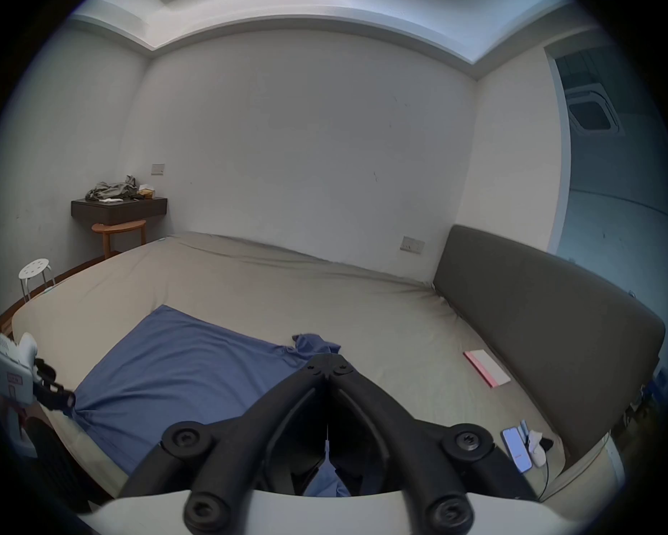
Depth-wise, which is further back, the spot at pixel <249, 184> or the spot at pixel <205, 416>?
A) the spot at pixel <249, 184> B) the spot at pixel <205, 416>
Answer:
A
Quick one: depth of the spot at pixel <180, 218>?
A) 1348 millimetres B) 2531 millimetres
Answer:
A
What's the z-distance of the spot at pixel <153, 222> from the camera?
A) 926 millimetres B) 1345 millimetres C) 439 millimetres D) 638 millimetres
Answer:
B
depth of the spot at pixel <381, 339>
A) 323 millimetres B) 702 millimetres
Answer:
B
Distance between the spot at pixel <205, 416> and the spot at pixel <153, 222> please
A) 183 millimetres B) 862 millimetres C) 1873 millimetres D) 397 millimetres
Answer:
C
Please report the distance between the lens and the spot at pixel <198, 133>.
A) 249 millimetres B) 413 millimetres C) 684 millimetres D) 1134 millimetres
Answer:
D
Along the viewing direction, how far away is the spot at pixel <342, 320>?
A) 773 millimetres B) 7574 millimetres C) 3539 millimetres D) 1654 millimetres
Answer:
A
